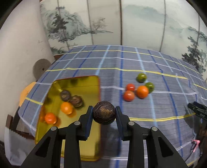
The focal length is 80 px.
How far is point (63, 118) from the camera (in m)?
0.206
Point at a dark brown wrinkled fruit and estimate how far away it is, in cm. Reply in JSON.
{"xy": [104, 112], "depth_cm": 10.1}
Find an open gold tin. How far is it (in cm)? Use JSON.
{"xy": [89, 144], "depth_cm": 15.7}
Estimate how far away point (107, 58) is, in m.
0.414
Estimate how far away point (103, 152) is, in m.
0.141
